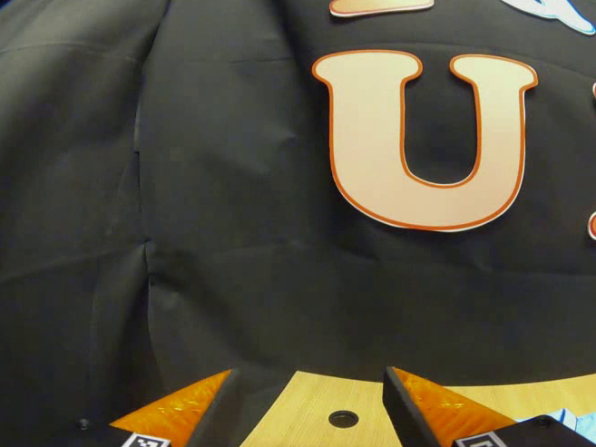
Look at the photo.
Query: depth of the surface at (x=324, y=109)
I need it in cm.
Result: 45.3 centimeters.
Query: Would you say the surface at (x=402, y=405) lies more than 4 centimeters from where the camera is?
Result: Yep.
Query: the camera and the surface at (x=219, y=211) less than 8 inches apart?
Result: Nope.
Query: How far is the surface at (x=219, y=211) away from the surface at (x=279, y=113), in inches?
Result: 8.9 inches.
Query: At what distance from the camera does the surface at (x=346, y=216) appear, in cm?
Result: 47.5 centimeters.
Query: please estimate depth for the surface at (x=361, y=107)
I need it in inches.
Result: 16.4 inches.
